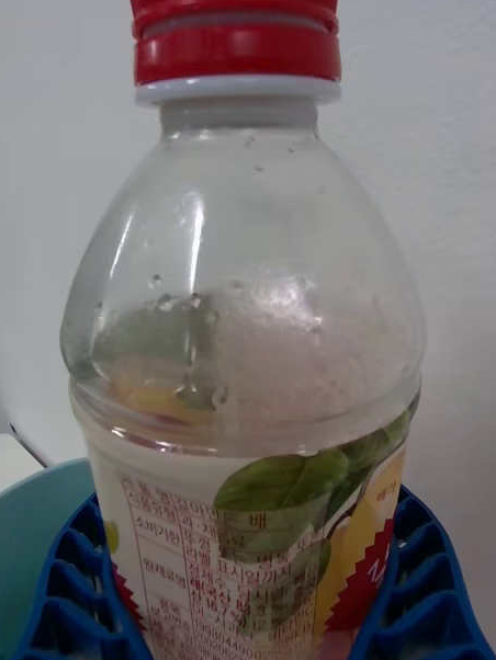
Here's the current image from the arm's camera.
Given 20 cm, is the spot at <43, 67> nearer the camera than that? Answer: No
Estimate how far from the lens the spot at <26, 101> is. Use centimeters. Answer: 33.1 cm
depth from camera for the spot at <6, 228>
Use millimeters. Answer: 459 mm
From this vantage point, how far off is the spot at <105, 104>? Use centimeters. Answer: 26.7 cm
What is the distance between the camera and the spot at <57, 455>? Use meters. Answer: 0.646 m
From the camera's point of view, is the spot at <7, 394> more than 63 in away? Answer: No
